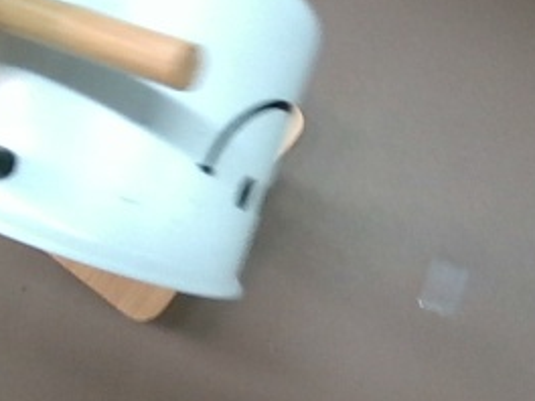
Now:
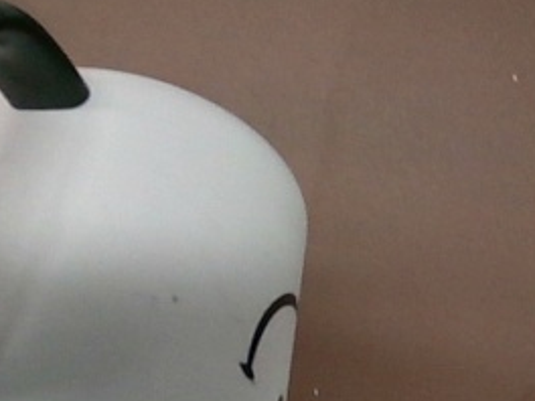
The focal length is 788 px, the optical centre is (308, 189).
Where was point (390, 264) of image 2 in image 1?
out of view
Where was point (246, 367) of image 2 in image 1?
moved
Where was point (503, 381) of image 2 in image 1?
out of view
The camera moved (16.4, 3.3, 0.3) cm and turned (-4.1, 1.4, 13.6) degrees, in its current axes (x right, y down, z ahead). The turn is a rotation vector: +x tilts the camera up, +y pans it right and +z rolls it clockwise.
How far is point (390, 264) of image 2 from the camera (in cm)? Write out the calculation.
In image 1: out of view, so can't triangulate
Estimated depth ≈ 47.8 cm
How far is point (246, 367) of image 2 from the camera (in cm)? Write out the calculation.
In image 1: it moved, so can't triangulate
Estimated depth ≈ 14.6 cm
